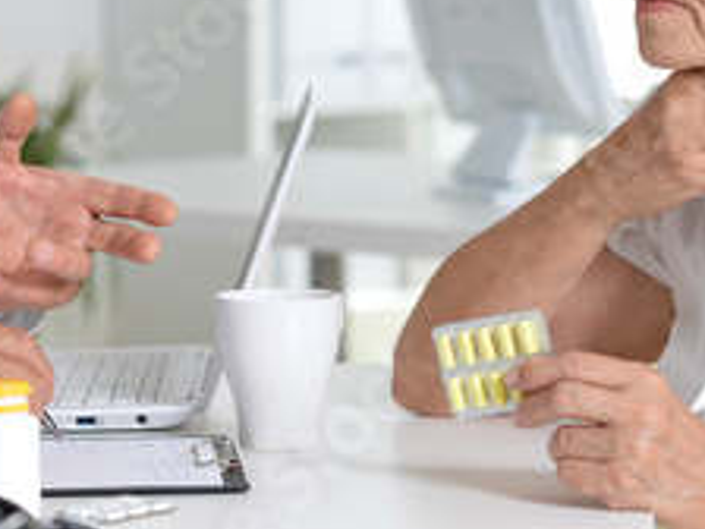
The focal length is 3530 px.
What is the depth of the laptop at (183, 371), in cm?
247.7
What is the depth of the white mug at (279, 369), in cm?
235.0
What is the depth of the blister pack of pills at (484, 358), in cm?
227.8
